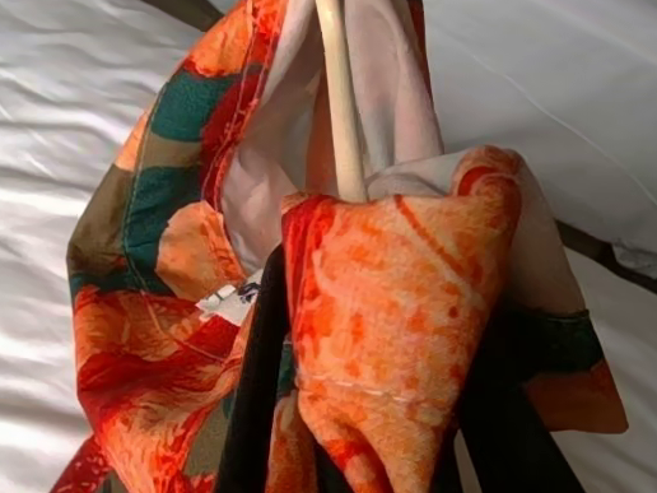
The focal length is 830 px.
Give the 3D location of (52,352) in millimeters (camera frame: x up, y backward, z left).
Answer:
(-57, -432, 149)

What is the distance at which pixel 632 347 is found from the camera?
0.55 metres

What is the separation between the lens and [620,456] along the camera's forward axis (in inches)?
18.97

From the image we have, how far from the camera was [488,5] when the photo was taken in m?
1.09

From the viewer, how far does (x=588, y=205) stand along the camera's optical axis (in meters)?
1.15

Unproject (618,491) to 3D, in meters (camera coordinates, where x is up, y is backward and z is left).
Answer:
(-0.138, -0.464, -0.162)

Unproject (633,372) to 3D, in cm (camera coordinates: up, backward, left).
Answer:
(-8.1, -53.1, -19.3)

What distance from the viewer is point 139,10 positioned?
0.71 metres

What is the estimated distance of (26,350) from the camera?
16.92 inches

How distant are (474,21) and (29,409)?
868mm

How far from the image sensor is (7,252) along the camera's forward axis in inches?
18.74

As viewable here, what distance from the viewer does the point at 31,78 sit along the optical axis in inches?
23.41

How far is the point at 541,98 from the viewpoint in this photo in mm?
1110

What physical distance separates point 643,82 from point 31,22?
2.384 ft
